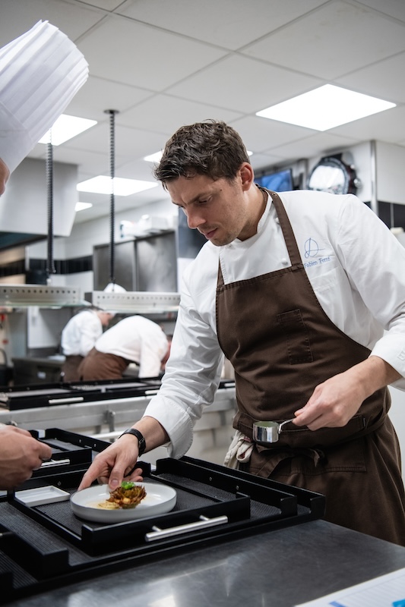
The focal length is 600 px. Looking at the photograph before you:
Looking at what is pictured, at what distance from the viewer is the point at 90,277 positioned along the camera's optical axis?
8.30m

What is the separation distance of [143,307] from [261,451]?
2233 mm

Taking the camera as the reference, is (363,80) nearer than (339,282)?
No

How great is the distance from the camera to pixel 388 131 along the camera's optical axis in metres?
4.84

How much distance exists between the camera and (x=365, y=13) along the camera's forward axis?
2938mm

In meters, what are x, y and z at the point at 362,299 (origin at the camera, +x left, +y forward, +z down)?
(-0.41, 1.57, -0.01)

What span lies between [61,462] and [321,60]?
2.80 meters

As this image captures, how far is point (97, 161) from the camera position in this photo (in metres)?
5.41

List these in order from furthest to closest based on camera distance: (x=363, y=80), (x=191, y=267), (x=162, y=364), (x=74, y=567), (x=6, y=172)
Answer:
(x=162, y=364), (x=363, y=80), (x=191, y=267), (x=6, y=172), (x=74, y=567)

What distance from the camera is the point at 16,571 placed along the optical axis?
0.91 m

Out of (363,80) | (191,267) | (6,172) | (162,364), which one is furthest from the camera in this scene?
(162,364)

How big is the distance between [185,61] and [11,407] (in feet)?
6.85

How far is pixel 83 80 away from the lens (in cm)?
165

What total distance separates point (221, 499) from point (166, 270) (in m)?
5.50

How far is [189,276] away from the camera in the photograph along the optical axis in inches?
71.0

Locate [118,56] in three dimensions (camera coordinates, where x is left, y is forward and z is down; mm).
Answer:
(460, 3299, -1350)

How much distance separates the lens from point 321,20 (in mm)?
2961

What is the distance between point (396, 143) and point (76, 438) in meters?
4.37

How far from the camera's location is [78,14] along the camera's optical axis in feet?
9.39

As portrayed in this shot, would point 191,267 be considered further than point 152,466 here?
Yes

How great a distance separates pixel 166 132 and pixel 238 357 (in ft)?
11.0

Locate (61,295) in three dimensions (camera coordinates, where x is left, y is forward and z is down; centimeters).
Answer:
(81, 346, -5)

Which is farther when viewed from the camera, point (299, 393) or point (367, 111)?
point (367, 111)
